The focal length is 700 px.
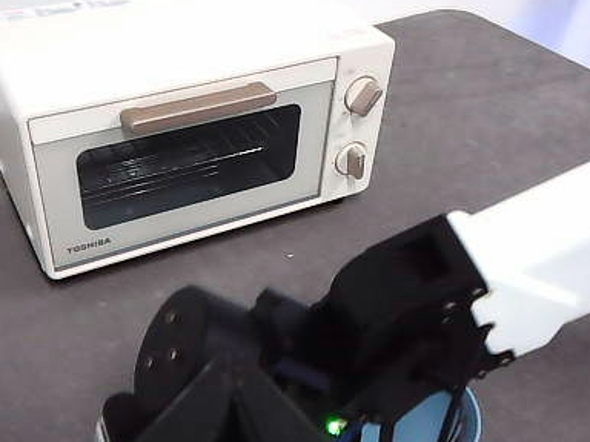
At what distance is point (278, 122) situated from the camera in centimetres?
66.5

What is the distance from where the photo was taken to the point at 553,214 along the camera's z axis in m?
0.374

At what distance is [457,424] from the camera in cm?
45.1

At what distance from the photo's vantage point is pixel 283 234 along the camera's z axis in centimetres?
75.3

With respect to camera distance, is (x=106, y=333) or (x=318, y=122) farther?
(x=318, y=122)

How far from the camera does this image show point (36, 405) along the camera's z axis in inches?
21.81

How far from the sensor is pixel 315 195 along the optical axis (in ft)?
2.468

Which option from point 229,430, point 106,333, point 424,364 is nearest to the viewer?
point 229,430

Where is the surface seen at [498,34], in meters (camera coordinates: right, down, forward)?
(0.336, -0.311, 1.212)

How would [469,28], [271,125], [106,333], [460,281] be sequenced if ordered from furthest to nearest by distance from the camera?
[469,28]
[271,125]
[106,333]
[460,281]

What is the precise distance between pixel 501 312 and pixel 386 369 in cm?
6.6

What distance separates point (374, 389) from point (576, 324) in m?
0.379

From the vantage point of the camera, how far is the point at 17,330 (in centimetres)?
61.3

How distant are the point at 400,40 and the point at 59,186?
74.2cm

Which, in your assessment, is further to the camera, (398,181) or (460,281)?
(398,181)

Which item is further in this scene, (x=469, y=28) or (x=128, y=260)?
(x=469, y=28)

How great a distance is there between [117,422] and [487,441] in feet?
1.053

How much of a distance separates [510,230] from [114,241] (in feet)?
1.287

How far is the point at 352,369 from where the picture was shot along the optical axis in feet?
1.243

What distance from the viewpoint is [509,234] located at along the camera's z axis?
0.373 m

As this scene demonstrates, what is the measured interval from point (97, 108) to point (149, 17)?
0.163 metres

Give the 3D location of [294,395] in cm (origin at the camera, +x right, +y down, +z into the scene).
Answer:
(0.0, 9.6, 38.3)

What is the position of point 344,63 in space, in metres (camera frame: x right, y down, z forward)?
(0.046, -0.147, 0.661)
